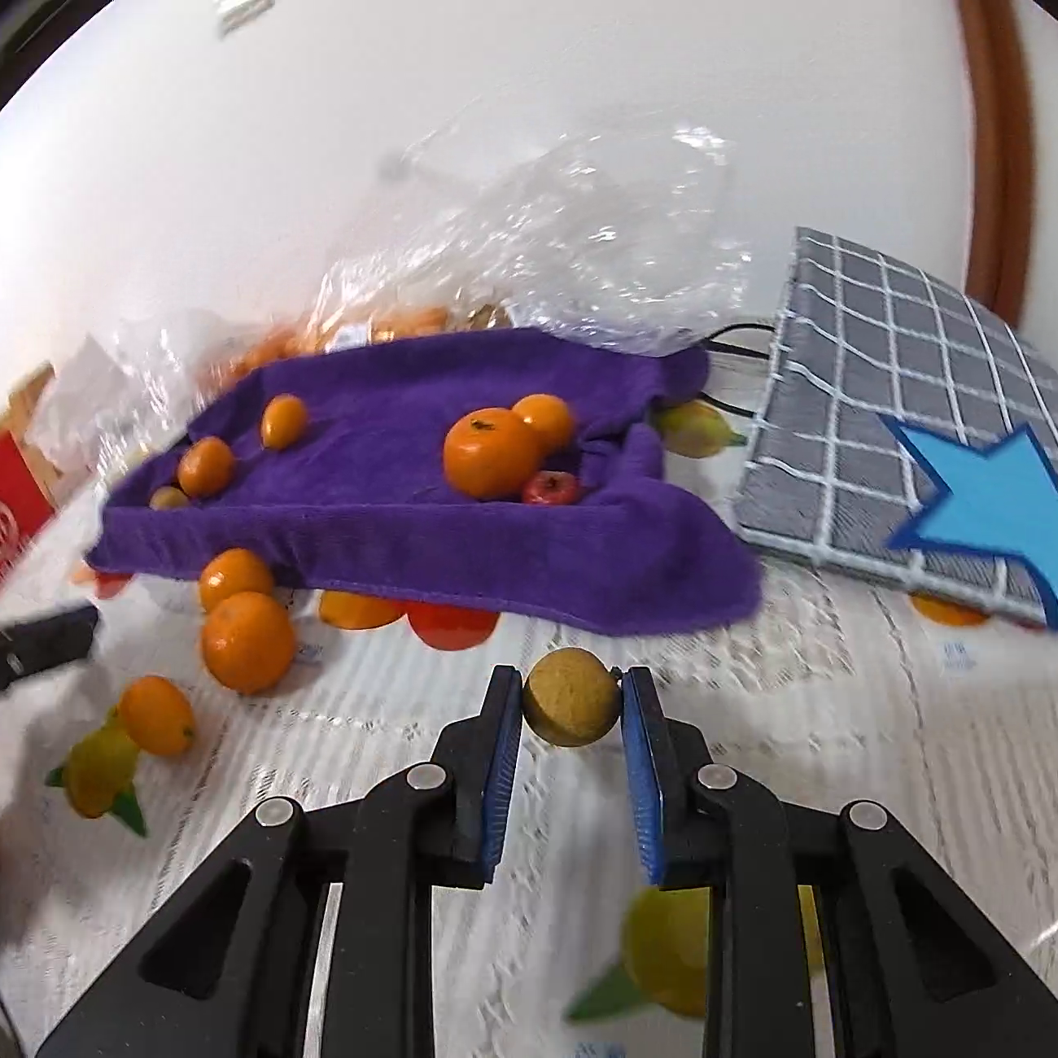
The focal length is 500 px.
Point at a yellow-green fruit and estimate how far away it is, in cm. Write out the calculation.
Pixel: (572, 696)
Edges: (571, 648), (571, 746)
Size in pixels = 746 - 648 = 98 px
Physical size ~ 2.4 cm
Depth = focal length * physical size / size in pixels = 500 * 2.4 / 98 = 12.2 cm
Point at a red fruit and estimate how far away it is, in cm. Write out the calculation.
Pixel: (550, 487)
Edges: (524, 488), (579, 488)
Size in pixels = 579 - 524 = 55 px
Physical size ~ 2.3 cm
Depth = focal length * physical size / size in pixels = 500 * 2.3 / 55 = 20.9 cm
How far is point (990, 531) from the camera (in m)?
0.157
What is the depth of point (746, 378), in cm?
31.3
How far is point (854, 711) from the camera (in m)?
0.136
